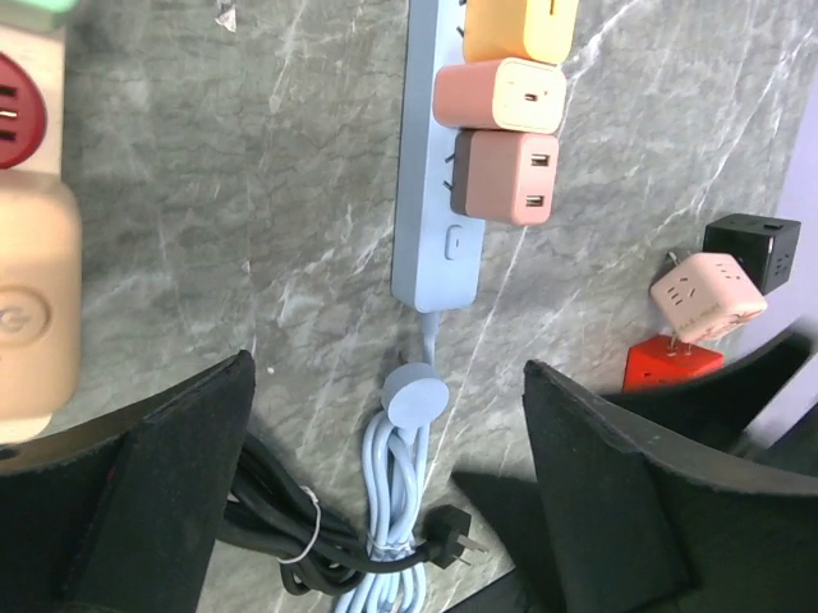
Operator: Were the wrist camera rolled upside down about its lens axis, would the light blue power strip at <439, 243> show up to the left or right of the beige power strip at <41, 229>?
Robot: left
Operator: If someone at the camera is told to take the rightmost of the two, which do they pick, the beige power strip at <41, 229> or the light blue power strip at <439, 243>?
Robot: the light blue power strip
